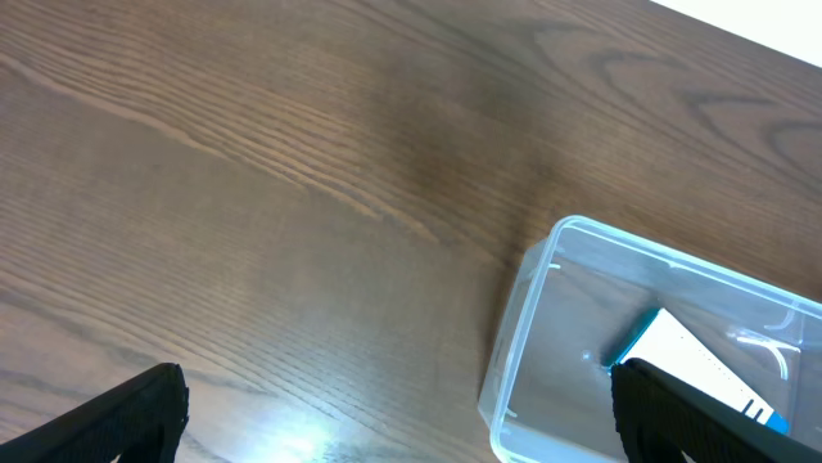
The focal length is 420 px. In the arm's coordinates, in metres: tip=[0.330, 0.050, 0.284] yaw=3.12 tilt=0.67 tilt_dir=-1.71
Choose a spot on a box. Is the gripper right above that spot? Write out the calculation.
Box: pixel (597, 275)
Where the gripper would land: (382, 334)
Offset right in the picture ≈ 0.207 m
Offset up in the picture ≈ 0.056 m
Picture right, in the arm's axes = (cos(yaw), sin(yaw)) = (cos(3.12), sin(3.12)) = (-1.000, 0.022)
Picture up, in the arm's axes = (-sin(yaw), cos(yaw)) = (-0.022, -1.000)
Move = offset right * picture right + offset up * picture up = 0.207 * (-1.000, 0.022) + 0.056 * (-0.022, -1.000) = (-0.208, -0.051) m
Target = tip + move = (0.330, 0.050) + (-0.208, -0.051) = (0.122, -0.001) m
Length of the move = sqrt((-0.208)^2 + (-0.051)^2) = 0.214 m
Lined up (within 0.02 m)? 0.214 >= 0.02, so no
